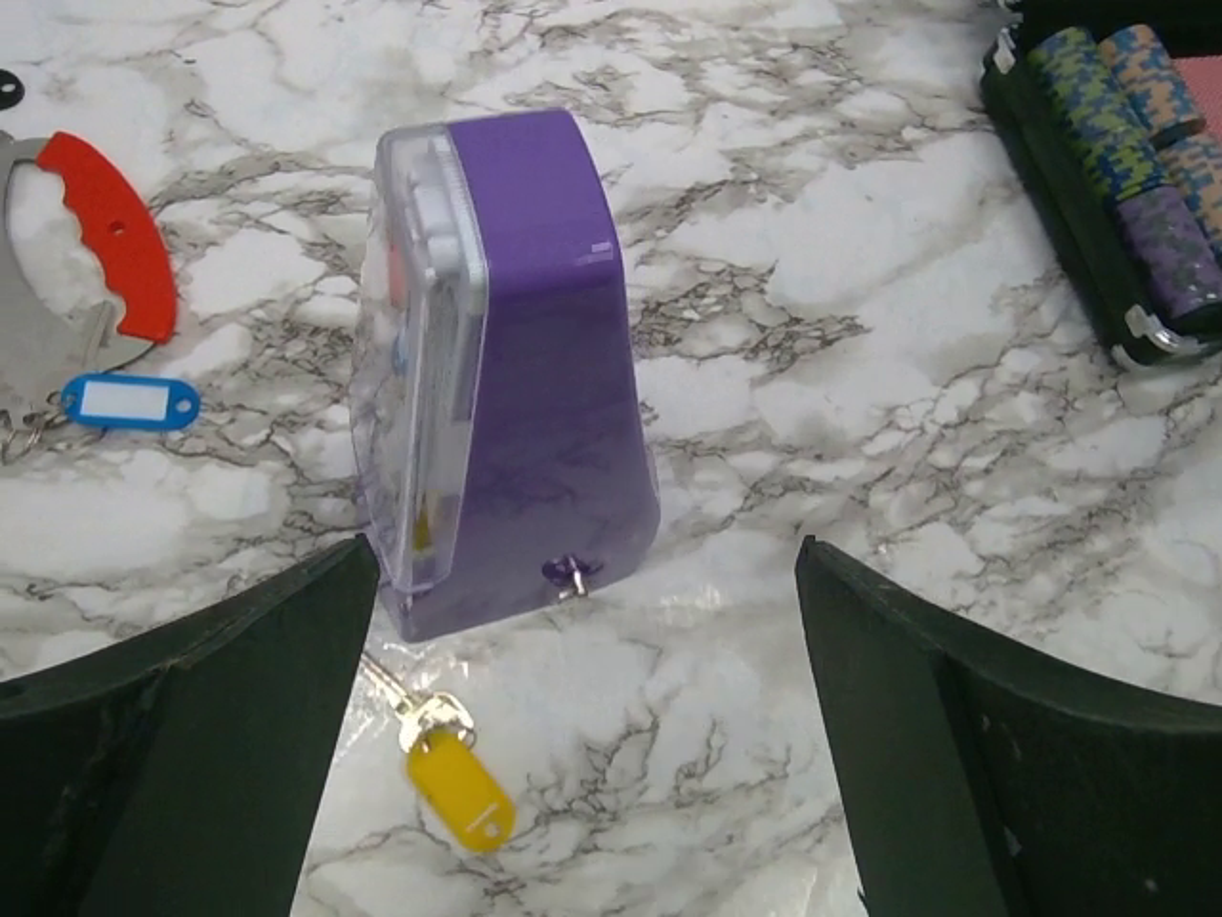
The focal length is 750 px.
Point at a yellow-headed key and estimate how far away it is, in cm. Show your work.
Position in the image: (468, 801)
Endpoints: (420, 739), (503, 844)
Apparent size = √((503 − 420)² + (844 − 739)²) = 134 px
Actual size ≈ 4.9 cm
Depth = focal length × actual size / apparent size = 750 × 4.9 / 134 = 27.4 cm
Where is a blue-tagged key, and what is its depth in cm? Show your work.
Position in the image: (100, 400)
Endpoints: (128, 429), (132, 376)
Apparent size = √((132 − 128)² + (429 − 376)²) = 53 px
Actual size ≈ 2.2 cm
Depth = focal length × actual size / apparent size = 750 × 2.2 / 53 = 31.1 cm
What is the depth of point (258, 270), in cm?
33.3
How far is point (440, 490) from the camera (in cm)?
18.2
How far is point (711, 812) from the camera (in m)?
0.287
